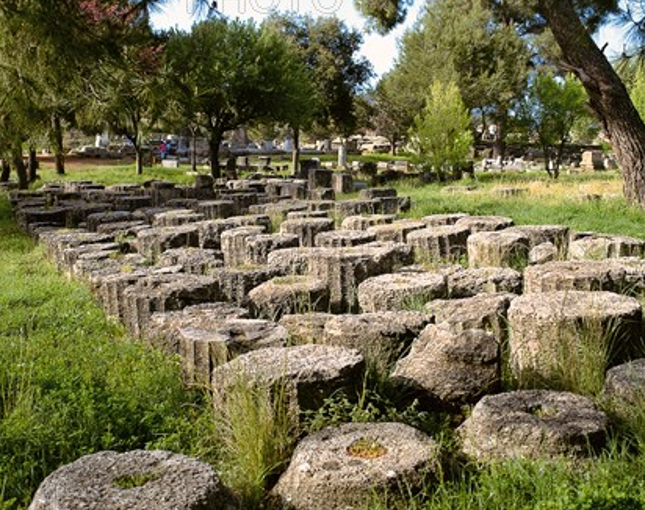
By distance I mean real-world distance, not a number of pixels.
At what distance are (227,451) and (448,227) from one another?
5939 mm

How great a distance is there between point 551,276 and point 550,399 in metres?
2.41

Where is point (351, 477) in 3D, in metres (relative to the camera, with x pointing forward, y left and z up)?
(3.36, -0.13, -0.97)

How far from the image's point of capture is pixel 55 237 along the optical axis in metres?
11.6

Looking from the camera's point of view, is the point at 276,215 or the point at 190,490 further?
the point at 276,215

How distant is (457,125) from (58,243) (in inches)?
633

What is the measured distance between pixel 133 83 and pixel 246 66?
820 inches

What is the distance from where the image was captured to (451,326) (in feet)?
17.2

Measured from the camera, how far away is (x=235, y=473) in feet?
12.6

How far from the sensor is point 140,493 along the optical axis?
10.0 ft

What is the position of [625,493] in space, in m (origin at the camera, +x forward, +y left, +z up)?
(3.08, -1.21, -0.96)

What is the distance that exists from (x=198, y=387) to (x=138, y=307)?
1.74 metres

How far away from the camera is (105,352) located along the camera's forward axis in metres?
5.84

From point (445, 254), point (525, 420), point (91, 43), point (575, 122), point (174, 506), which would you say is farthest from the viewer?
point (575, 122)

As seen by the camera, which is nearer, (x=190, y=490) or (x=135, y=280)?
(x=190, y=490)

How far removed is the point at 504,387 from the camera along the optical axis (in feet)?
16.7

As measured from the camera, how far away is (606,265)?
675cm

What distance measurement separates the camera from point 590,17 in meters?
6.32

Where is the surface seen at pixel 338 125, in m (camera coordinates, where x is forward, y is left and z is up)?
(42.89, -0.93, 7.28)

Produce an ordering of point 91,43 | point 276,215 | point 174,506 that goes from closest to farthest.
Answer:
1. point 174,506
2. point 91,43
3. point 276,215

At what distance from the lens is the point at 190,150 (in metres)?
46.3

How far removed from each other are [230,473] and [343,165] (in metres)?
31.9

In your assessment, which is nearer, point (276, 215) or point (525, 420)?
point (525, 420)
